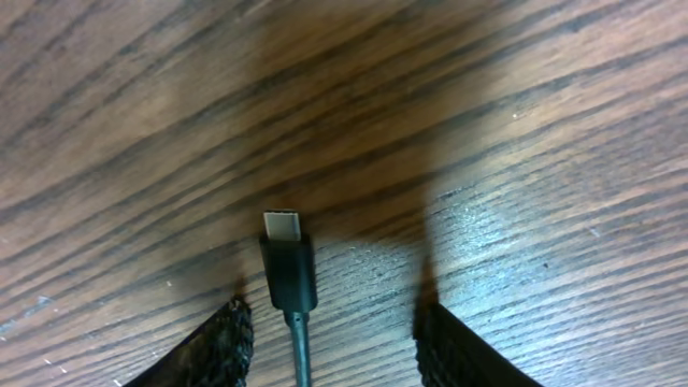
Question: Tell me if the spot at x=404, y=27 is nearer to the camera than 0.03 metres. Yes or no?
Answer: No.

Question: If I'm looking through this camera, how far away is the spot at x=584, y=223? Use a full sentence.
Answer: The camera is separated from the spot at x=584, y=223 by 0.083 metres.

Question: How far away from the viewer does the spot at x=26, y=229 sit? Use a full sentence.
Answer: Looking through the camera, the spot at x=26, y=229 is about 0.087 metres away.

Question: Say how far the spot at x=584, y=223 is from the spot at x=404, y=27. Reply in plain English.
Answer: Straight-line distance, the spot at x=584, y=223 to the spot at x=404, y=27: 0.062 metres.

